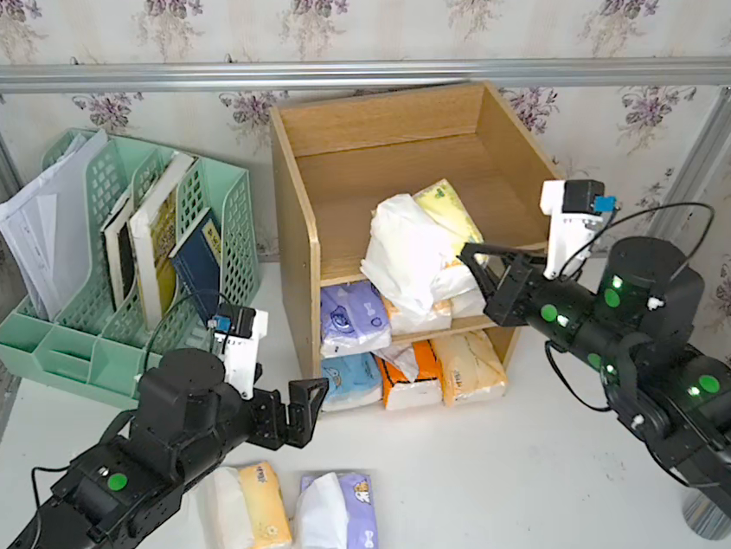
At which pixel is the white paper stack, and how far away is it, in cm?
(48, 226), 93.1 cm
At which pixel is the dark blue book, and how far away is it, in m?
(198, 258), 1.030 m
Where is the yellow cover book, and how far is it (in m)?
(154, 225), 0.918 m
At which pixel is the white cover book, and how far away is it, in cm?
(118, 233), 97.4 cm
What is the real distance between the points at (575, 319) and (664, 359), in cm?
8.2
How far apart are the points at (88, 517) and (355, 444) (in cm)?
54.7
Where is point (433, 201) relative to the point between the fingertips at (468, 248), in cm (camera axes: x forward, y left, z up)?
3.2, 3.1, 5.6
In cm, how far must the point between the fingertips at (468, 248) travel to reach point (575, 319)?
14.5
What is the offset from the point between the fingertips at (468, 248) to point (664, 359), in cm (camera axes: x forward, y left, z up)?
-15.8, -12.2, -10.6
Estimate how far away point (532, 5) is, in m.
0.920
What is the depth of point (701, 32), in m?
0.943
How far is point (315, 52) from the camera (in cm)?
97.1
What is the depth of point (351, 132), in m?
0.905
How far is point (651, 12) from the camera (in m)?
0.923
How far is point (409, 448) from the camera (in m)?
0.984
